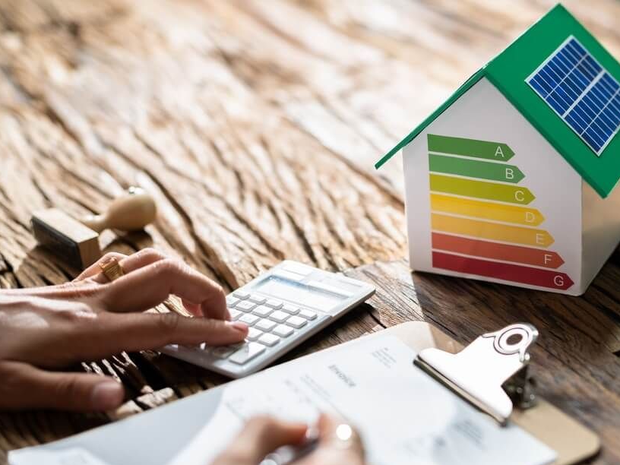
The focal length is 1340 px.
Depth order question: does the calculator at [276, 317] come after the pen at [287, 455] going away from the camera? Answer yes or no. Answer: Yes.
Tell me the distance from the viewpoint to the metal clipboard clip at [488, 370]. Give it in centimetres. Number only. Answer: 82.1
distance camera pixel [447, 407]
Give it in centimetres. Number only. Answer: 79.5
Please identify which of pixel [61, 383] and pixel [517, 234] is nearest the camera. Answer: pixel [61, 383]
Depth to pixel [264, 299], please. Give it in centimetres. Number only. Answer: 90.7
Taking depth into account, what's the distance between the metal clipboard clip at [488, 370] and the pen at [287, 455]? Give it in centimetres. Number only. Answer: 15.1
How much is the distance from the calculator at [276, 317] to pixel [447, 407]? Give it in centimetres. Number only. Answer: 15.1
